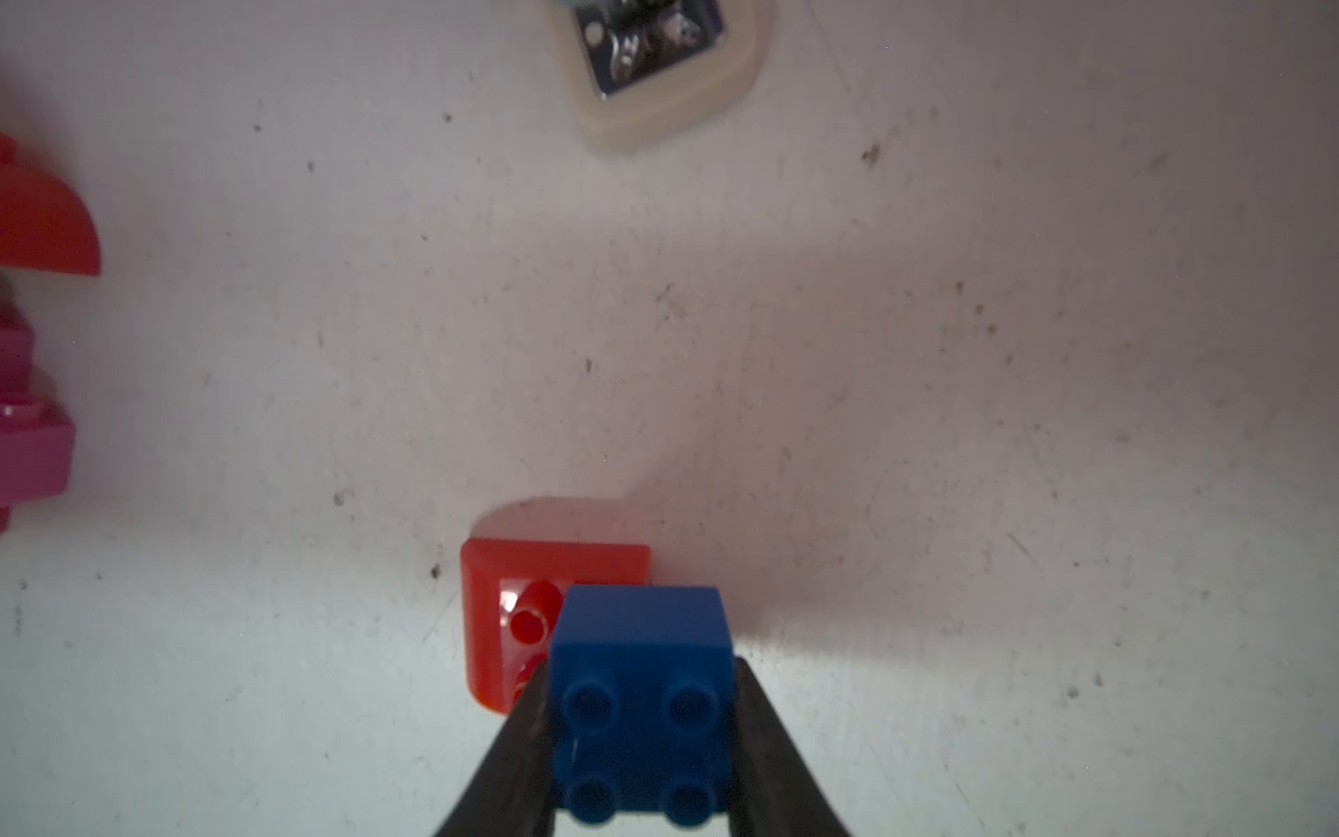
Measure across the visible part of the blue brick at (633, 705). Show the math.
Actual size ≈ 3.0 cm
Edges: (552, 704), (732, 707)
Size in pixels = sqrt((732 - 552)^2 + (707 - 704)^2) = 180 px
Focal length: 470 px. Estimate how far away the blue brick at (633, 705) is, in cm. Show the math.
Distance from the camera = focal length * actual size / size in pixels = 470 * 3.0 / 180 = 7.8 cm
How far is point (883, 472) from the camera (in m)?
0.112
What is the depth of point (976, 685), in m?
0.117
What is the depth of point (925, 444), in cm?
11.0
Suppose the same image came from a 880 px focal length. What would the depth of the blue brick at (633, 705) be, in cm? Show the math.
Distance from the camera = focal length * actual size / size in pixels = 880 * 3.0 / 180 = 14.7 cm
